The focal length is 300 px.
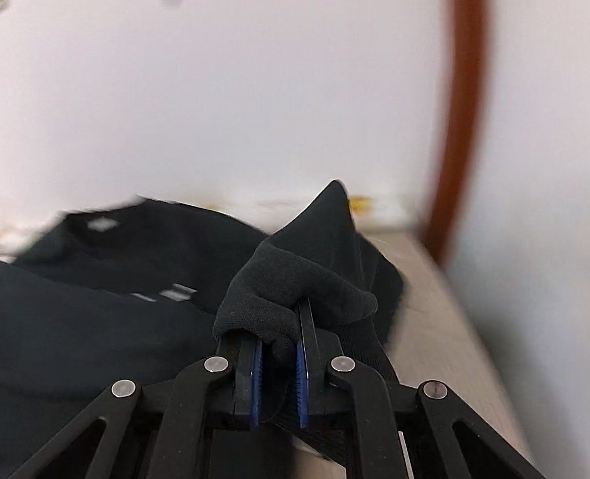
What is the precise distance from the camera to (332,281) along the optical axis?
12.7 cm

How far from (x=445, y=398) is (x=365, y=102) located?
16.94 inches

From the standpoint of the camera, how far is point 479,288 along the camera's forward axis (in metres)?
0.477

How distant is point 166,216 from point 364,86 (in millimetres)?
356

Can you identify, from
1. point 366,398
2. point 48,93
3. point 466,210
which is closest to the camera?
point 366,398

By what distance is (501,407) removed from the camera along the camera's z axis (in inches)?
9.98

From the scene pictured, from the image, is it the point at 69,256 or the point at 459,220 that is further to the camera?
the point at 459,220

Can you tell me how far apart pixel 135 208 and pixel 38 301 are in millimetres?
223

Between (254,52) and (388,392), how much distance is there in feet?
1.348

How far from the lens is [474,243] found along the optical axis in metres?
0.486

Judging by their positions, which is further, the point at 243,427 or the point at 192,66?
the point at 192,66

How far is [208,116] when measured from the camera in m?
0.387

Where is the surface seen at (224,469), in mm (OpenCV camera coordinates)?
(-62, 211, 212)

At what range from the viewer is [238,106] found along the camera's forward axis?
38.8cm

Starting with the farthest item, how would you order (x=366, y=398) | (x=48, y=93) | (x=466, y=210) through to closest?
(x=466, y=210) → (x=48, y=93) → (x=366, y=398)

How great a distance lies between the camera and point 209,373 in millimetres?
75

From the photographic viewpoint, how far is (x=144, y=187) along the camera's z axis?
42.4 centimetres

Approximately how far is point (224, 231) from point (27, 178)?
385mm

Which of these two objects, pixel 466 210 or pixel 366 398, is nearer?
pixel 366 398

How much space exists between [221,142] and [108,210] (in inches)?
8.72

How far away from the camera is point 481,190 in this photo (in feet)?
1.474

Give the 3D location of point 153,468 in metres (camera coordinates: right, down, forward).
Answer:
(-0.027, 0.046, 0.042)

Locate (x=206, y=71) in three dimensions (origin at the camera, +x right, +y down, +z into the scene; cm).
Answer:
(-11.7, -22.7, 35.3)
